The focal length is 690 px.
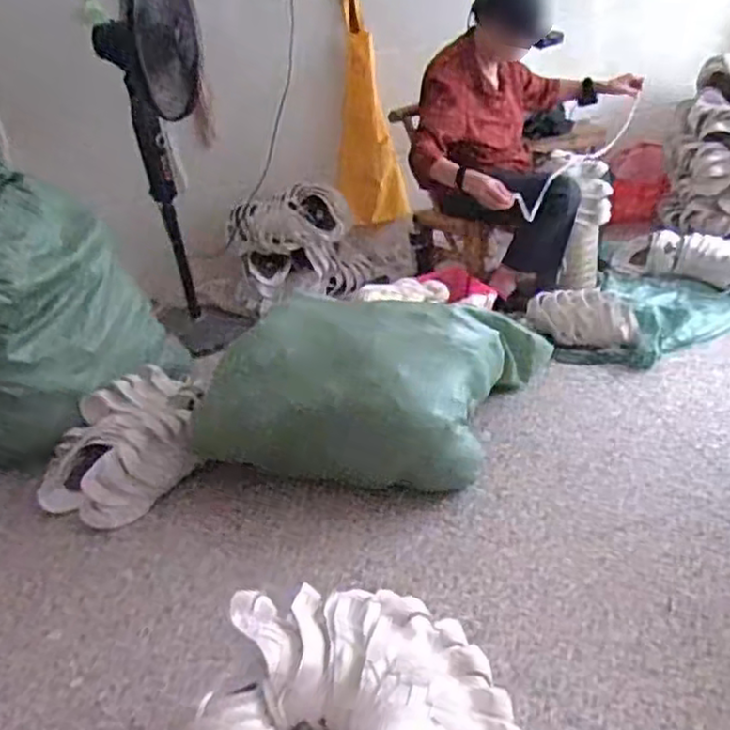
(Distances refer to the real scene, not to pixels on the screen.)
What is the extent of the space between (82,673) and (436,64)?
1.70 metres

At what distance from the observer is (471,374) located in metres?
1.47

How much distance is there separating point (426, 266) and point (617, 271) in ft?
2.00

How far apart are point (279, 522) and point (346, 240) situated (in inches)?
42.45

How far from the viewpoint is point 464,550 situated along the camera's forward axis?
135.3cm

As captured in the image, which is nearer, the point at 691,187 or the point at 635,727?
the point at 635,727

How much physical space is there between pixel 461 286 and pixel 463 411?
785 mm

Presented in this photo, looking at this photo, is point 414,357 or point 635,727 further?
point 414,357

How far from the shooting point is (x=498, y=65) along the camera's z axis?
77.76 inches

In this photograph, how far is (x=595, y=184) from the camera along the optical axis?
1971mm

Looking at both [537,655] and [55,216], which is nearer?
[537,655]

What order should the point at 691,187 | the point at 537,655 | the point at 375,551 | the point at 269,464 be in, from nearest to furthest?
the point at 537,655 → the point at 375,551 → the point at 269,464 → the point at 691,187

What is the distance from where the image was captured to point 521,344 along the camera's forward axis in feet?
5.50

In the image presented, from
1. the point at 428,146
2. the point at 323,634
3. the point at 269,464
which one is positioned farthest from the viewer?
the point at 428,146

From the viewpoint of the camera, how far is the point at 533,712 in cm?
105.9

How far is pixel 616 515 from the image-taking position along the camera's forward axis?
136.6 centimetres

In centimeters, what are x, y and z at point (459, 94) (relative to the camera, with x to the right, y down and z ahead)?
(26.9, -76.6, 193.4)

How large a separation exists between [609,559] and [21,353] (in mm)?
1319

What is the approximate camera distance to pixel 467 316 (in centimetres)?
145.7

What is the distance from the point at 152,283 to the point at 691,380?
1550 mm

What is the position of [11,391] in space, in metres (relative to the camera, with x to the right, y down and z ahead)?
(-0.831, 0.061, 1.655)

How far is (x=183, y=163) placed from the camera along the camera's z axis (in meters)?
2.18

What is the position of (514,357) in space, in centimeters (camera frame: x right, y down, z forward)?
(36.5, -1.9, 168.0)
